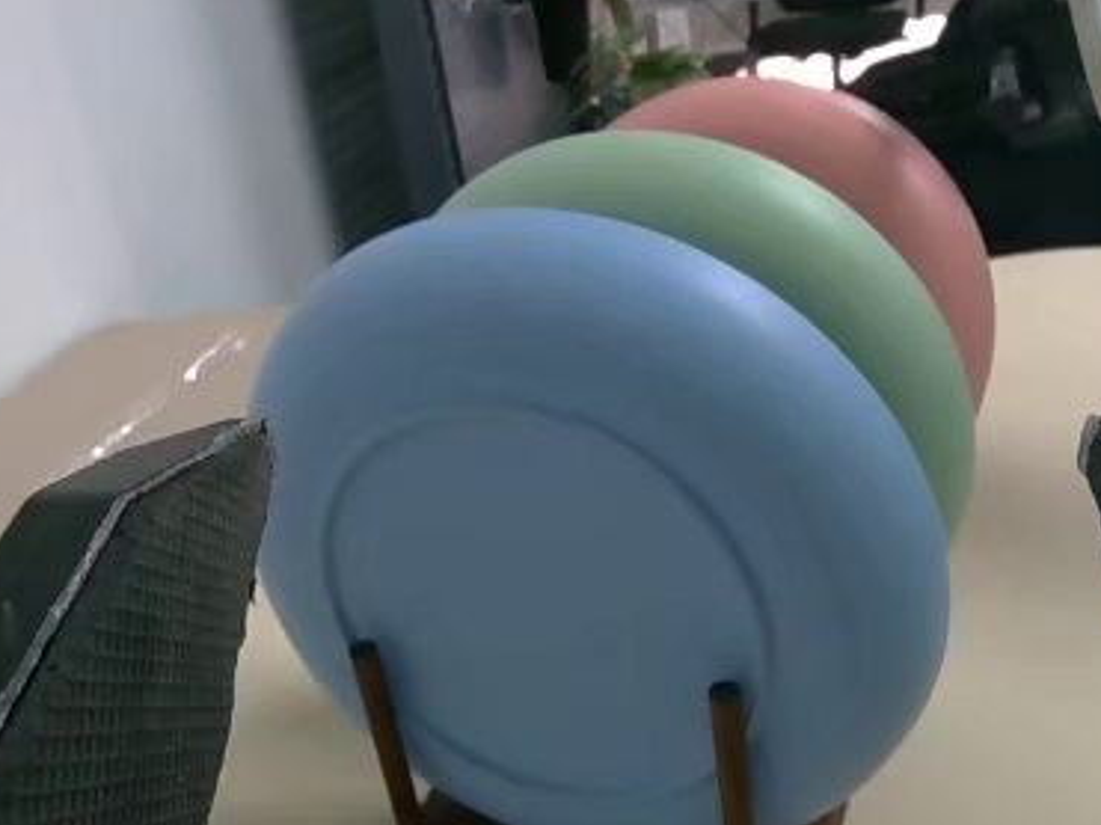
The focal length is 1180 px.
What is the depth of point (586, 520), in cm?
26.1
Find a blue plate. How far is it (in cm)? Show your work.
Position in the image: (586, 476)
Edge pixels: (306, 300), (883, 762)
Size in pixels = √((883 - 306)² + (762 - 300)²) = 739 px
Actual size ≈ 17.5 cm
Distance from the camera = focal length × actual size / size in pixels = 1180 × 17.5 / 739 = 27.9 cm
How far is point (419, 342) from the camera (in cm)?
25.9
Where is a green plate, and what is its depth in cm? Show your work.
Position in the image: (710, 194)
Edge pixels: (546, 145), (971, 411)
Size in pixels = √((971 - 546)² + (411 - 145)²) = 501 px
Actual size ≈ 13.7 cm
Distance from the camera = focal length × actual size / size in pixels = 1180 × 13.7 / 501 = 32.3 cm
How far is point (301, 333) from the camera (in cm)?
28.1
